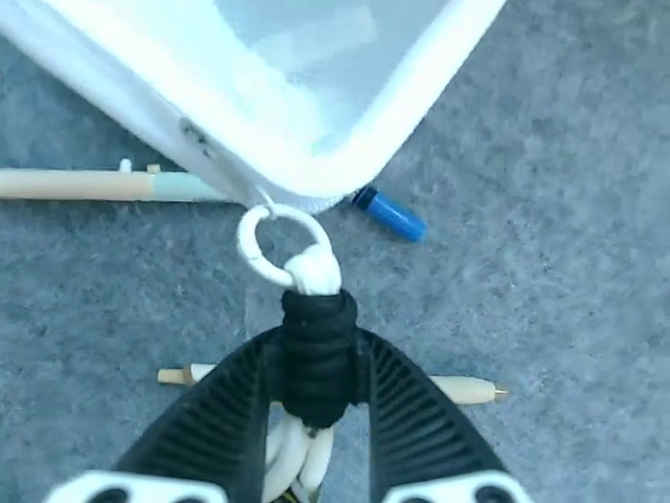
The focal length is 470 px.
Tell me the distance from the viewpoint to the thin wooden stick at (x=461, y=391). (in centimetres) 19.2 centimetres.
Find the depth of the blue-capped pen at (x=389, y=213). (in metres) 0.191 metres.
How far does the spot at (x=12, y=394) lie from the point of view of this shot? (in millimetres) 200 millimetres.
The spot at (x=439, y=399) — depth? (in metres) 0.096 metres.
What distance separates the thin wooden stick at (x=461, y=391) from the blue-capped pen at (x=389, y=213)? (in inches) 3.1 inches.
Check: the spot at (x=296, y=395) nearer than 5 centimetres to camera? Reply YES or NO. NO.
